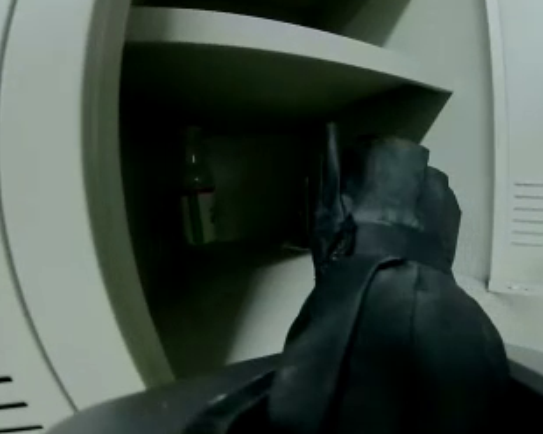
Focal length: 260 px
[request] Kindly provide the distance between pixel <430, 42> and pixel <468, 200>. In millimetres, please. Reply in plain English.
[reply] The Euclidean distance from pixel <430, 42> to pixel <468, 200> measures 174 millimetres.
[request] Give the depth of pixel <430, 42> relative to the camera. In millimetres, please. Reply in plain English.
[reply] Pixel <430, 42> has a depth from the camera of 207 millimetres.
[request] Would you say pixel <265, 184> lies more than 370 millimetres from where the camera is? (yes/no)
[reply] yes
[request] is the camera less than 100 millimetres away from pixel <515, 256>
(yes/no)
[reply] no
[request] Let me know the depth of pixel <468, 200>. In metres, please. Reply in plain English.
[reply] From the viewpoint of this photo, pixel <468, 200> is 0.196 metres away.
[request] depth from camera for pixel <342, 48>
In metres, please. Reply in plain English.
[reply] In this image, the depth of pixel <342, 48> is roughly 0.154 metres.
